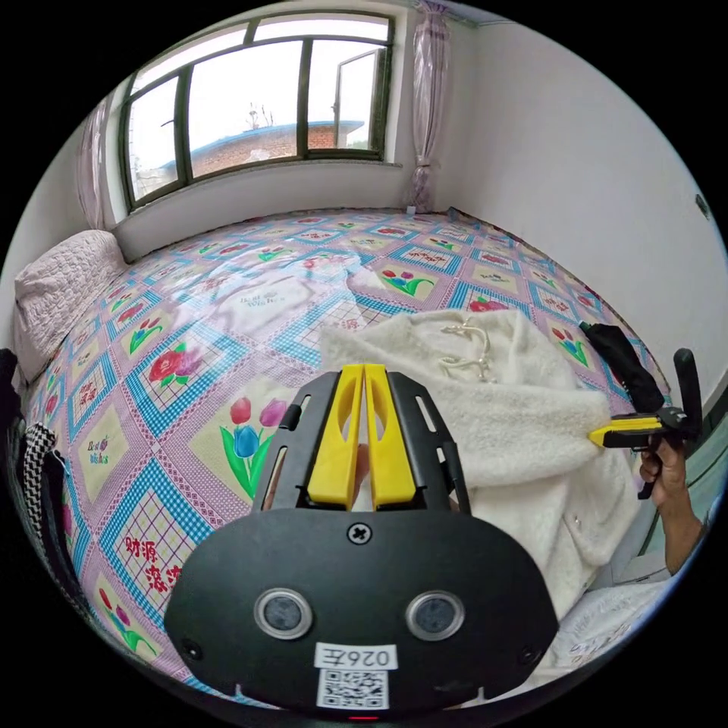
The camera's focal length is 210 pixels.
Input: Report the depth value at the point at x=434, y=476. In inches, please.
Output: 2.6 in
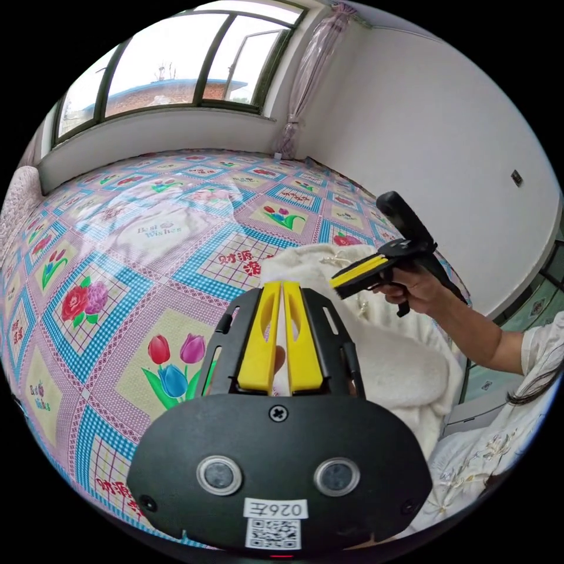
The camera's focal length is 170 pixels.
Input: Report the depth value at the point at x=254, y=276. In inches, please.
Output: 12.7 in
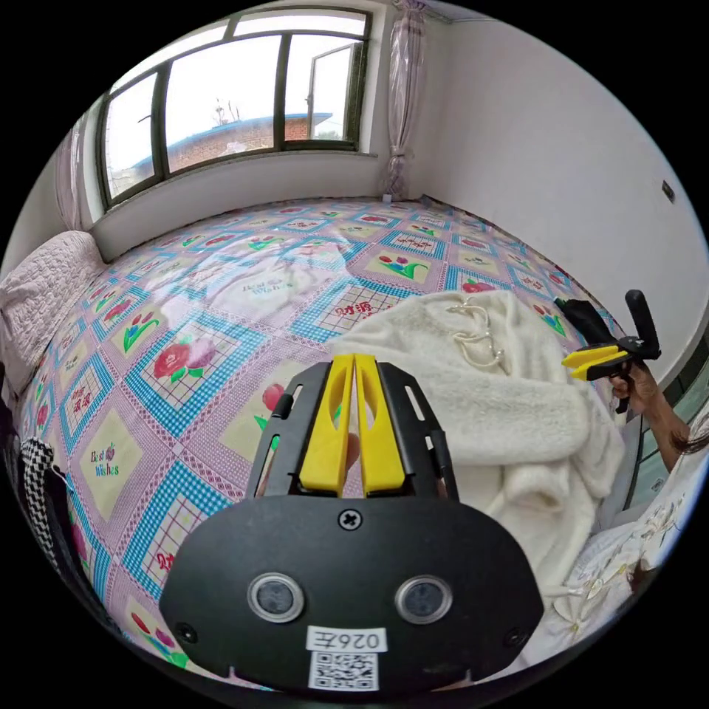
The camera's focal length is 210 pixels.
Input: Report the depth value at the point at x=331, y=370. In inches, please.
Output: 4.3 in
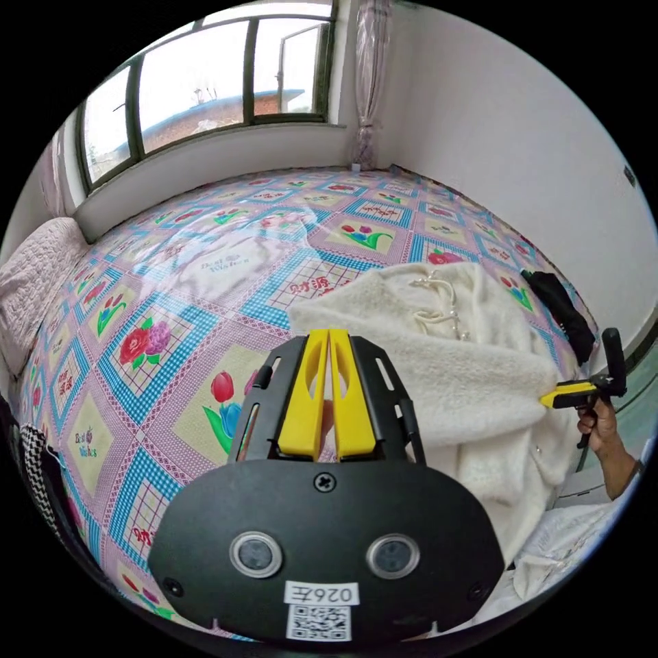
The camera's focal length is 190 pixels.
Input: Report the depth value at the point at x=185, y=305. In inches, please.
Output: 12.3 in
